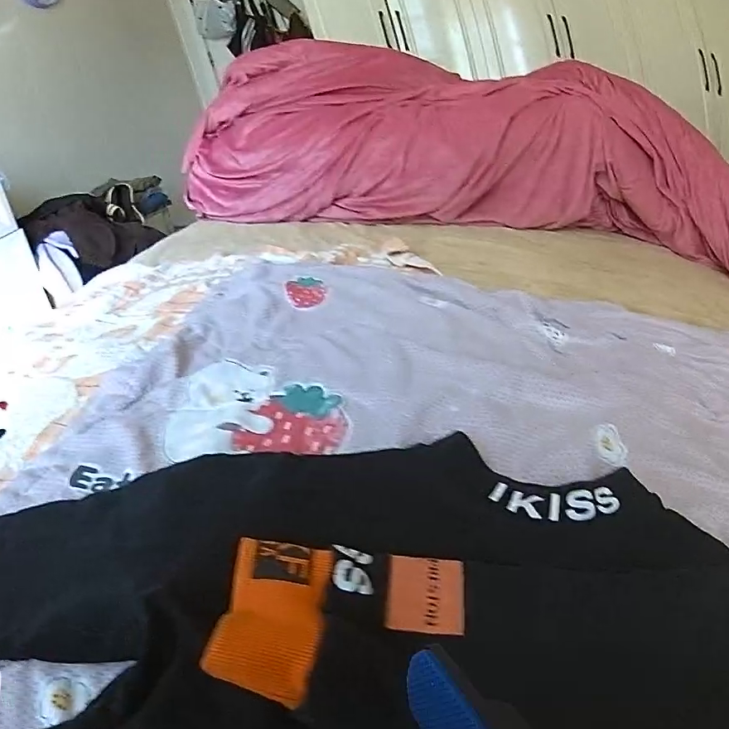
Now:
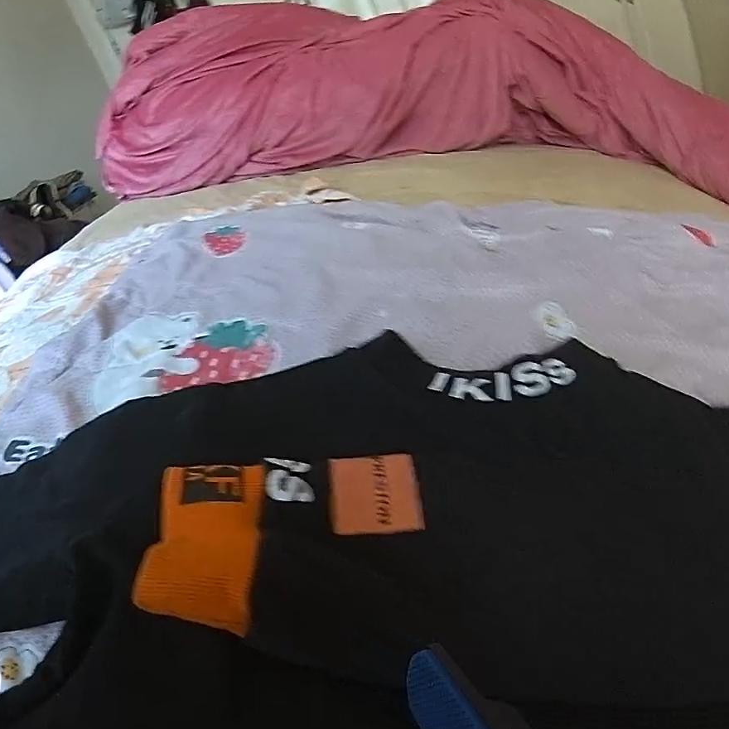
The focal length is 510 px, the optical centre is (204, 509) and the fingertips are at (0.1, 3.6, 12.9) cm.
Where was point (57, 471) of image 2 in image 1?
[125, 510]
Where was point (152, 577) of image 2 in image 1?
[221, 647]
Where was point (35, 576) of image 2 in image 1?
[98, 614]
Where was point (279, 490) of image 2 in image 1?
[344, 579]
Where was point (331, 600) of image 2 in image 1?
[375, 689]
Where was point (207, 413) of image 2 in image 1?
[279, 484]
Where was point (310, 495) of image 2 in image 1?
[369, 588]
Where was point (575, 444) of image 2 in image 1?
[608, 575]
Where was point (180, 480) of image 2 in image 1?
[253, 554]
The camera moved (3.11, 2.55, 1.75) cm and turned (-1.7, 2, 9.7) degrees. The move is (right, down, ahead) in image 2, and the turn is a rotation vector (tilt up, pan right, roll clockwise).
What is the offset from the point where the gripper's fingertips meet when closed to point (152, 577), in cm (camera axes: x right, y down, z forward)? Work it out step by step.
In image 1: (221, 647)
Lens distortion: small
Without the rotation = (221, 647) rotated by (1.7, -2, -9.7) degrees = (225, 627)
Shift in x = 225 - 152 = 73 px
Pixels from centre = 225 - 204 = 21 px
Depth = (focal length · move right - pixels from centre · move ahead) / shift = (510 · 3.11 - 21 · 1.75) / 73 = (1586.1 - 36.75) / 73 = 1549.35 / 73 = 21.2 cm
Right of the camera = (x - centre x) · depth / focal length = (152 - 204) · 21.2 / 510 = -2.2 cm
Down from the camera = (y - centre y) · depth / focal length = (577 - 509) · 21.2 / 510 = 2.8 cm
Offset = (right, down, depth) - fingertips = (-2.2, 2.8, 21.2) - (0.1, 3.6, 12.9) = (-2.3, -0.8, 8.3) cm
If I closed now, would that point be between the fingertips? no
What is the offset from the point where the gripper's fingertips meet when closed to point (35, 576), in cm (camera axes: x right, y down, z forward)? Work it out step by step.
In image 1: (98, 614)
Lens distortion: too large to triangulate
Estimated depth ≈ 25.7 cm
Right of the camera ≈ -8.9 cm
Down from the camera ≈ 3.5 cm
Offset = (right, down, depth) - fingertips = (-8.9, 3.5, 25.7) - (0.1, 3.6, 12.9) = (-9.0, -0.1, 12.8) cm
If I closed now, would that point be between the fingertips? no
